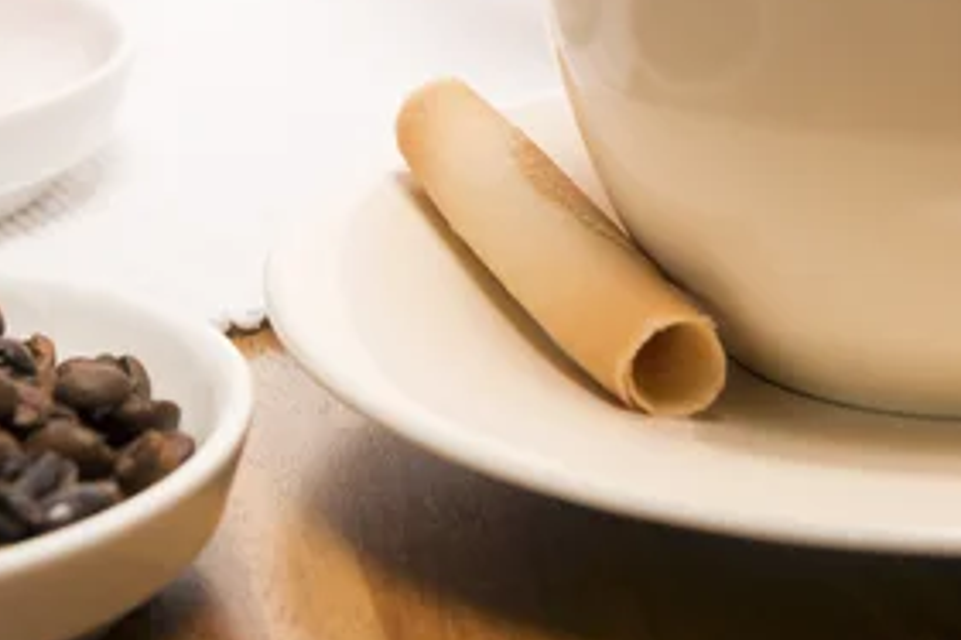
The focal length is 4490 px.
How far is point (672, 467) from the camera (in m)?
0.487
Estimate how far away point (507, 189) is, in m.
0.535
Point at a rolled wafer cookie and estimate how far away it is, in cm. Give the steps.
Position in the image: (559, 254)
Edge pixels: (408, 97), (706, 405)
Size in pixels = sqrt((706 - 408)^2 + (405 - 97)^2) = 429 px
True size: about 5.0 cm
Depth = focal length * true size / size in pixels = 4490 * 5.0 / 429 = 52.3 cm
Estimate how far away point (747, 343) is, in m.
0.518
